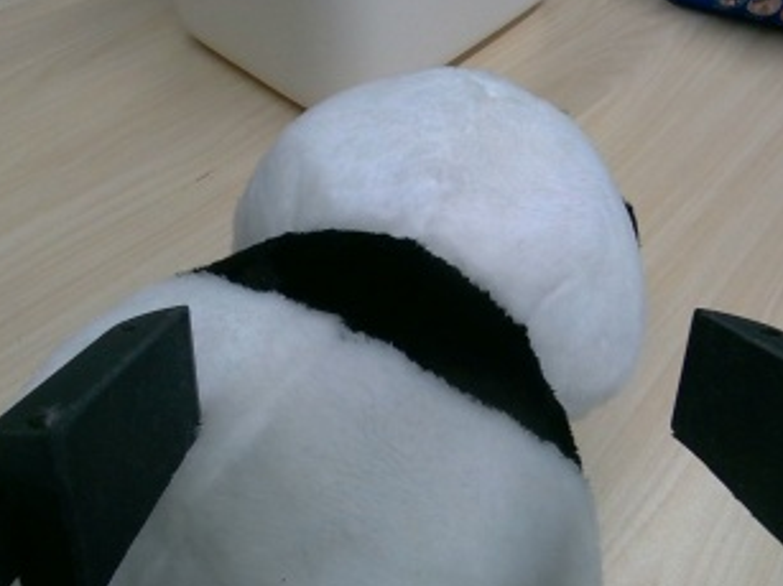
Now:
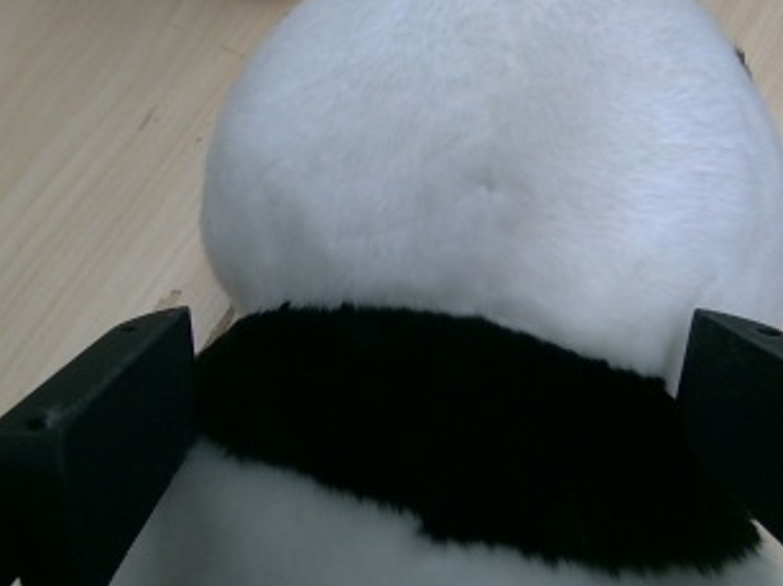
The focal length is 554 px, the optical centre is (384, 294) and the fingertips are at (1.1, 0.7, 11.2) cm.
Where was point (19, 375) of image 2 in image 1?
[20, 325]
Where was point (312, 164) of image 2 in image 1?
[335, 150]
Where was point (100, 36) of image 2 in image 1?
[191, 118]
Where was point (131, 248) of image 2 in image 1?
[157, 256]
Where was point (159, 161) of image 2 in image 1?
[202, 204]
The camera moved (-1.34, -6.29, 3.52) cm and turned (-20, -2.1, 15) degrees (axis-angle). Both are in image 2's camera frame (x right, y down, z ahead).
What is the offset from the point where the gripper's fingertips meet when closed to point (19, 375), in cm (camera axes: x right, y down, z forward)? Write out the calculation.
Match in image 1: (20, 325)
Lens distortion: small
Without the rotation = (20, 325) rotated by (20, 2.1, -15) degrees = (39, 223)
Disparity in y = 223 - 375 = -152 px
Pixels from centre = 223 - 294 = -71 px
Depth = (focal length * move down - pixels from centre * move ahead) / disparity = (554 * (-6.29) - (-71) * 3.52) / (-152) = (-3484.66 - (-249.92)) / (-152) = -3234.74 / (-152) = 21.3 cm
Right of the camera = (x - centre x) * depth / focal length = (19 - 384) * 21.3 / 554 = -14.0 cm
Down from the camera = (y - centre y) * depth / focal length = (375 - 294) * 21.3 / 554 = 3.1 cm
From the fingertips = (right, down, depth) - fingertips = (-14.0, 3.1, 21.3) - (1.1, 0.7, 11.2) = (-15.1, 2.4, 10.1) cm
Between the fingers? no
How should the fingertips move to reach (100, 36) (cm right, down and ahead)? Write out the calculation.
Match in image 1: (191, 118)
Lens distortion: small
Without the rotation = (191, 118) rotated by (20, 2.1, -15) degrees = (109, -56)
Disparity in y = -56 - 36 = -92 px
Pixels from centre = -56 - 294 = -350 px
Depth = (focal length * move down - pixels from centre * move ahead) / disparity = (554 * (-6.29) - (-350) * 3.52) / (-92) = (-3484.66 - (-1232)) / (-92) = -2252.66 / (-92) = 24.5 cm
Right of the camera: about -12.7 cm
Down from the camera: about -11.5 cm
From the fingertips = (right, down, depth) - fingertips = (-12.7, -11.5, 24.5) - (1.1, 0.7, 11.2) = (-13.8, -12.2, 13.3) cm
Between the fingers? no
